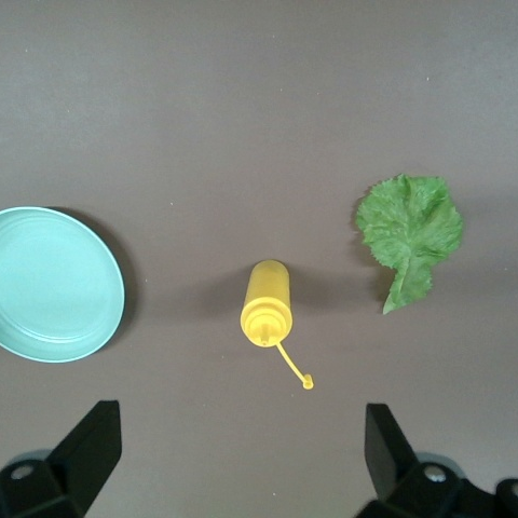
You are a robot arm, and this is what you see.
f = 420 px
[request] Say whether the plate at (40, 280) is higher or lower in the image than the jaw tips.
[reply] higher
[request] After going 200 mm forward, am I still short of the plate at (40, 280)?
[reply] yes
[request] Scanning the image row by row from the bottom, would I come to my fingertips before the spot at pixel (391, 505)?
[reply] no
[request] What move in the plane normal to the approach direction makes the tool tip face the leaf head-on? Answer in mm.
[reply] 169 mm to the right, 67 mm up
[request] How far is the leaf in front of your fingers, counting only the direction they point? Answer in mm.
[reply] 325 mm
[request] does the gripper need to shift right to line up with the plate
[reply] no
